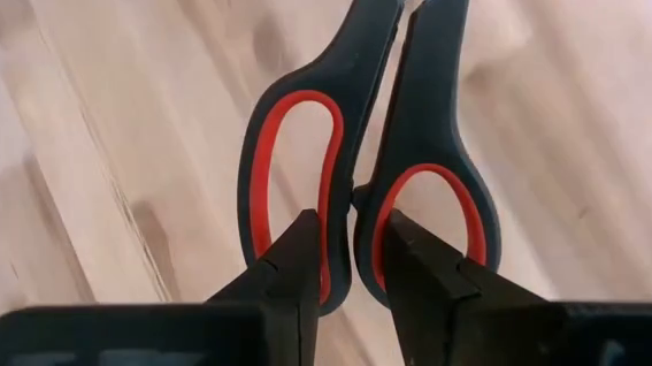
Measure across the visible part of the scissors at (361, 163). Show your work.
Physical size ~ 7.5 cm
Edge pixels: (346, 15), (376, 298)
Apparent size = sqrt((376 - 346)**2 + (298 - 15)**2) = 285 px
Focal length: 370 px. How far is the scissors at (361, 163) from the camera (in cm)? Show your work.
Distance = focal length * physical size / apparent size = 370 * 7.5 / 285 = 9.7 cm
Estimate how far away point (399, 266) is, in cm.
8.3
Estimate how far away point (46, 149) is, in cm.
21.5
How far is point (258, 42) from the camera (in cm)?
19.0
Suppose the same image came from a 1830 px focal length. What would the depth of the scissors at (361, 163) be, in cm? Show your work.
Distance = focal length * physical size / apparent size = 1830 * 7.5 / 285 = 48.2 cm
